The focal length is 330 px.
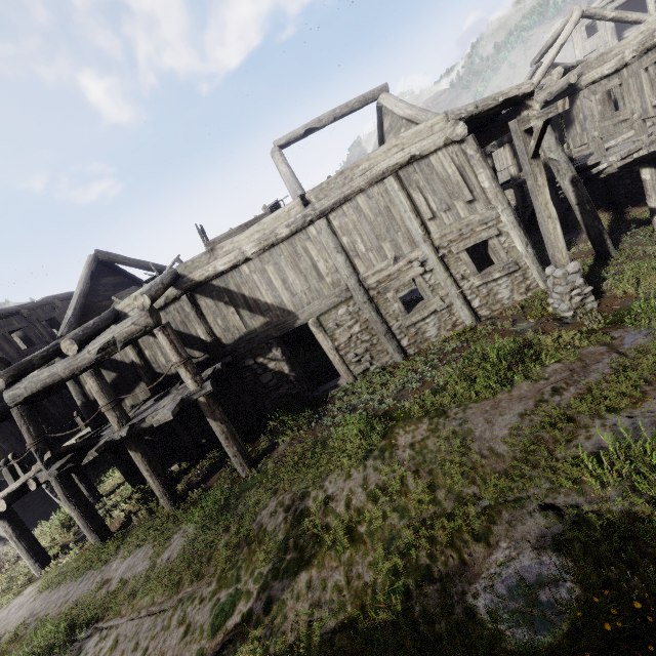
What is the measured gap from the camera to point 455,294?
32.8 ft

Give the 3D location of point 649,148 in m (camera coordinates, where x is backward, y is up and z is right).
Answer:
(-8.80, 4.82, 8.62)

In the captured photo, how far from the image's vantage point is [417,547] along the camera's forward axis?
4.66 metres

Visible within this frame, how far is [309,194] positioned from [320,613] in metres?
9.57

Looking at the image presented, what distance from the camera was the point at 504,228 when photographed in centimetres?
978

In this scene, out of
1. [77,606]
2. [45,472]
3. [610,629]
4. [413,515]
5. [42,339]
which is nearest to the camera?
[610,629]

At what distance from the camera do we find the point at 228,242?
9.92 meters

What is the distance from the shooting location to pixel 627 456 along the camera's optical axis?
4398mm

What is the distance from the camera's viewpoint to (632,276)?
8.54 m

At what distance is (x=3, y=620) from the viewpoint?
7973 mm

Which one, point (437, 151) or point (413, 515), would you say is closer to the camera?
point (413, 515)

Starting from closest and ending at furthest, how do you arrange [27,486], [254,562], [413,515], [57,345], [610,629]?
[610,629], [413,515], [254,562], [27,486], [57,345]

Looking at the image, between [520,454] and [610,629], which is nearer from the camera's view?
[610,629]

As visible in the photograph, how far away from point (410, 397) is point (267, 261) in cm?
573

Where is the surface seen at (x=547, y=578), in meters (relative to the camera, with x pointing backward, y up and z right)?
(-3.69, -2.82, 2.47)

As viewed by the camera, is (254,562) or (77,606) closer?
(254,562)

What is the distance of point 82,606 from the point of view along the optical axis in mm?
6906

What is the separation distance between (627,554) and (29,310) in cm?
2179

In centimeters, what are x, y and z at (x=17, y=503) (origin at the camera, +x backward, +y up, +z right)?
(-1331, -713, -1258)

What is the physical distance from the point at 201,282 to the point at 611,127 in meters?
16.5

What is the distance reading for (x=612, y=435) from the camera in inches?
189

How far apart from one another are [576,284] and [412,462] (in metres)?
6.00

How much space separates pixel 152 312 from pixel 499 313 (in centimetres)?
984
